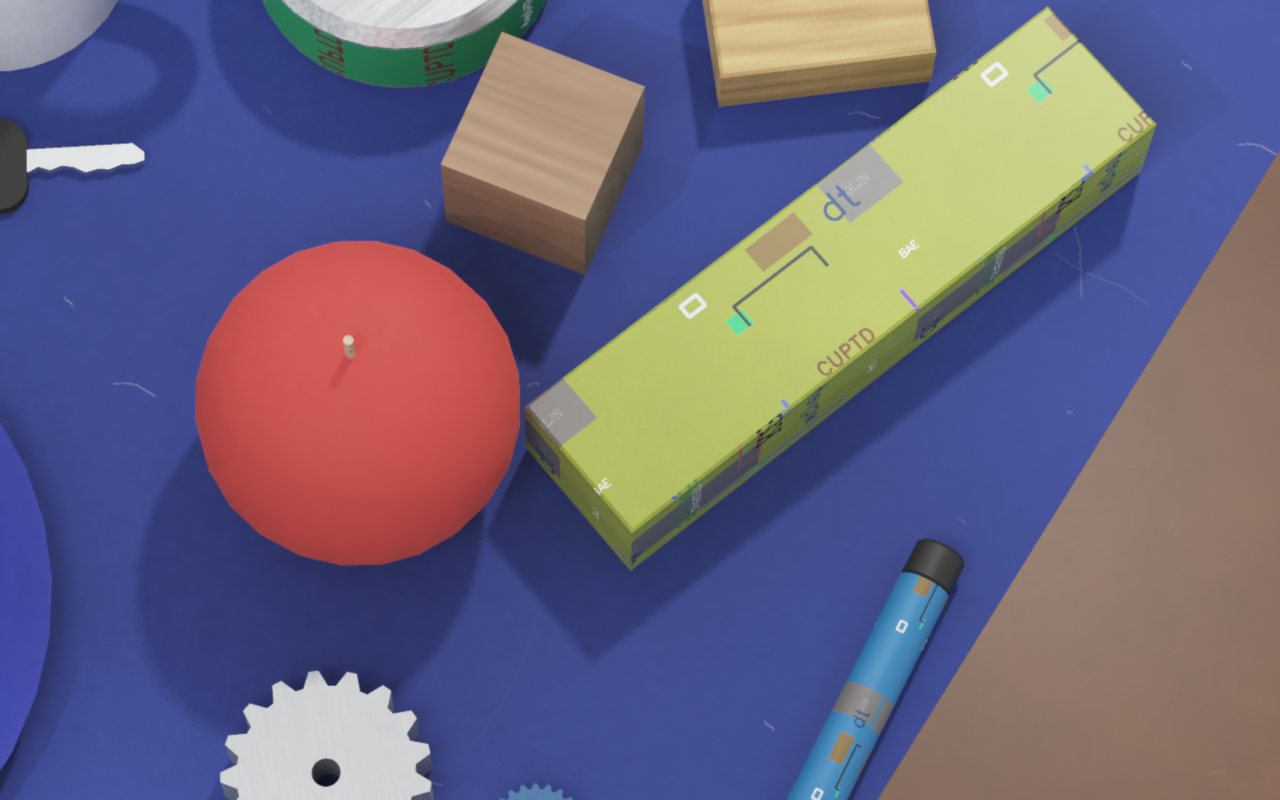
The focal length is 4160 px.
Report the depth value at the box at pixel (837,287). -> 1.09m
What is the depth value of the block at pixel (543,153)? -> 1.09m
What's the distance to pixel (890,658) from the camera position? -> 1.08m
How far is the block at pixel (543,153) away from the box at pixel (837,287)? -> 0.08m
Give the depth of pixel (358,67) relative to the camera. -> 1.13m
